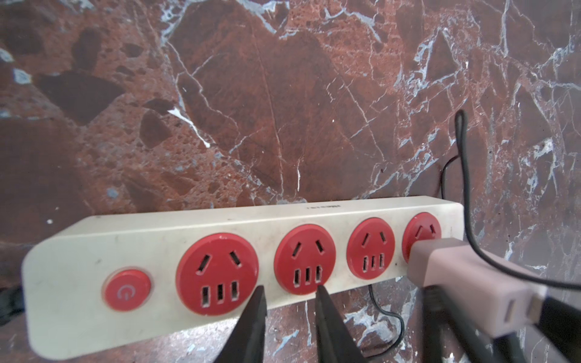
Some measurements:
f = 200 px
Say how the jaws should travel, in their own frame, to arrive at the power strip. No need to be exact.
61 mm left; 28 mm up; 2 mm forward

